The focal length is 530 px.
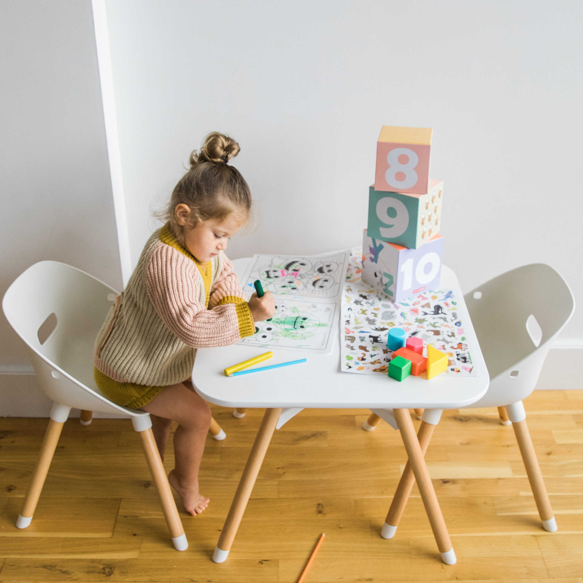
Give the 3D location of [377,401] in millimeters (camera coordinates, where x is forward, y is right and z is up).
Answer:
(1003, 162, -207)

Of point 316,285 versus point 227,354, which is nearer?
point 227,354

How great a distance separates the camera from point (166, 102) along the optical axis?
1.50 meters

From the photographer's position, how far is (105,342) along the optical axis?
4.17ft

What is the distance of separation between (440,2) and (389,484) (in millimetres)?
1334

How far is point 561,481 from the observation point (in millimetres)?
1565

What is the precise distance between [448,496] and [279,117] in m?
1.18

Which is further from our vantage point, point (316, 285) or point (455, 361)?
point (316, 285)

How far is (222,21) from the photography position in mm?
1405

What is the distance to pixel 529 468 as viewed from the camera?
139 cm

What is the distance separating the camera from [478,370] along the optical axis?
107 cm

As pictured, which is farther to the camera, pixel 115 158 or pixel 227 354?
pixel 115 158

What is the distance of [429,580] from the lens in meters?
1.31

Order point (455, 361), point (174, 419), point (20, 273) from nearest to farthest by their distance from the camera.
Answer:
1. point (455, 361)
2. point (174, 419)
3. point (20, 273)

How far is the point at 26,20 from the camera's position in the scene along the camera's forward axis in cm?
130

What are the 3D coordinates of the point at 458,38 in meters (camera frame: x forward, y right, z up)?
(1.43, 0.45, 0.68)

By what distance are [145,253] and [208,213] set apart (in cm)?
18

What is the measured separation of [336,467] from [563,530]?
0.63 m

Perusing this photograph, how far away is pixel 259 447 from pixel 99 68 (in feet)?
3.32

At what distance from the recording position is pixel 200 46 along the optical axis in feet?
4.70

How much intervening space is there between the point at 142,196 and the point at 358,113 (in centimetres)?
68

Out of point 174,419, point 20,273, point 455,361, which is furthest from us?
point 20,273

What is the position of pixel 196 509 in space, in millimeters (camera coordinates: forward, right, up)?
(1469, -262, -598)
